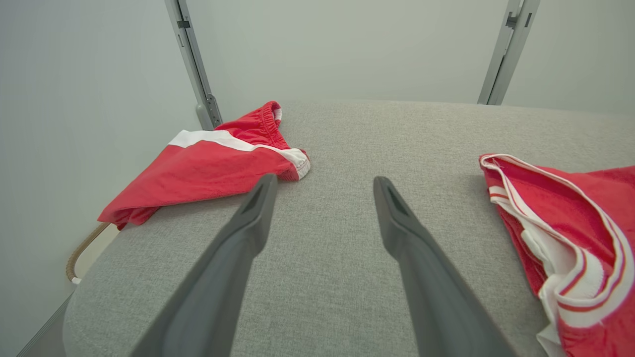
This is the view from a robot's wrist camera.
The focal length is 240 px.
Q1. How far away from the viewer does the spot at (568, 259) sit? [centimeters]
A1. 15.7 cm

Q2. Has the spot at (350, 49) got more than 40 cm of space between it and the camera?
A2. Yes

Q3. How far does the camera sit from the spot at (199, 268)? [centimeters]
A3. 6.3 cm

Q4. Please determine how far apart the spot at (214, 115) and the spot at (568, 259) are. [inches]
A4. 41.0 in

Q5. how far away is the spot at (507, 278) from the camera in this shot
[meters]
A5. 0.185 m

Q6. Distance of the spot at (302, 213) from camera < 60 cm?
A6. Yes

